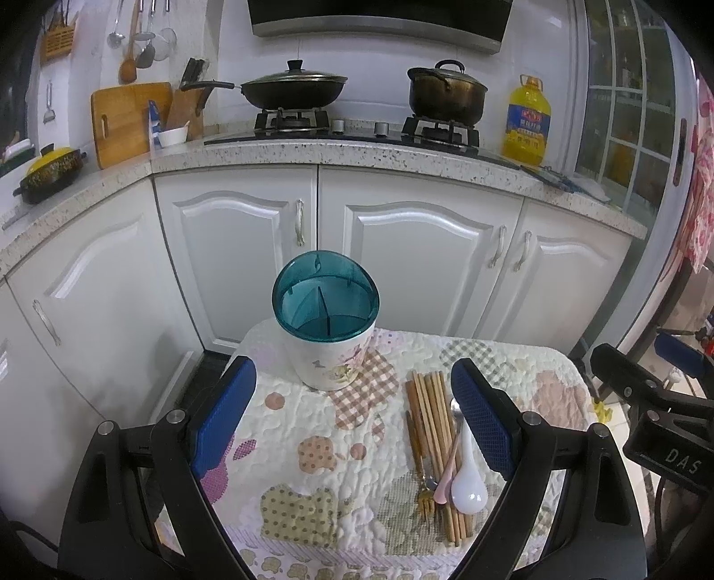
Measured from the camera, the white floral utensil holder at pixel [329, 328] is 32.3 cm away.
The depth of the small quilted table at pixel [312, 451] is 27.4 cm.
The camera sees the fork at pixel [424, 490] at a depth of 23.7 cm.
The camera sees the white ladle spoon at pixel [468, 483] at a depth of 22.6 cm.
